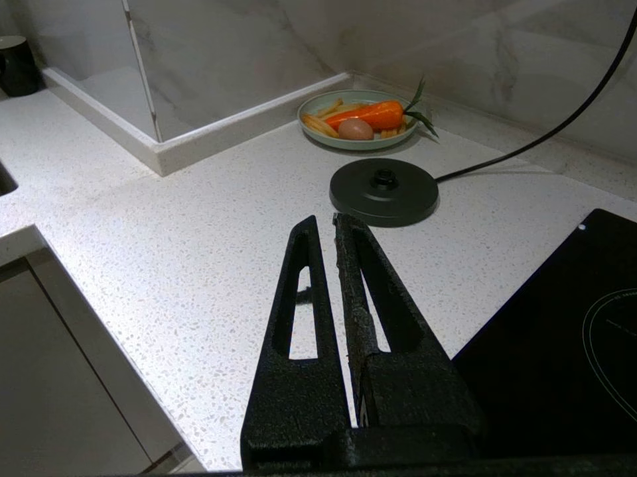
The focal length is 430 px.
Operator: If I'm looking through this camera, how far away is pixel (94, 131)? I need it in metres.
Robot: 0.714
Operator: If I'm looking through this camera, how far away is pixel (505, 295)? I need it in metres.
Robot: 0.438
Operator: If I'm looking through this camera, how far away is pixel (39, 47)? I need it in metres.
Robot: 0.795
